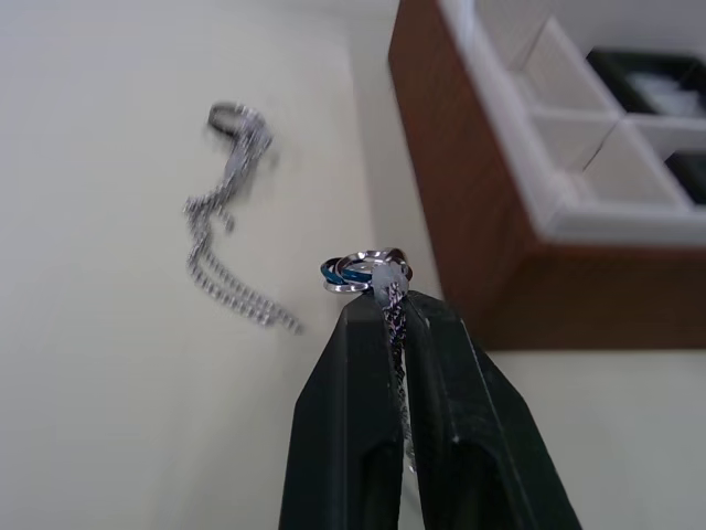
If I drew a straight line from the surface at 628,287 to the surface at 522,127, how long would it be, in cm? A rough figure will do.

approximately 5 cm

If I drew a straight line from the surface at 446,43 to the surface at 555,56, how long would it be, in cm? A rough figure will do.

approximately 9 cm

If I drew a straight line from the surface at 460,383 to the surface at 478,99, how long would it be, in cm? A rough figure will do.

approximately 9 cm

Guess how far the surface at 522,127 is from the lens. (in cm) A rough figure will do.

approximately 10 cm

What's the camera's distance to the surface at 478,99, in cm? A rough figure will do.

approximately 12 cm

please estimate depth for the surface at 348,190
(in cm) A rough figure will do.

approximately 17 cm

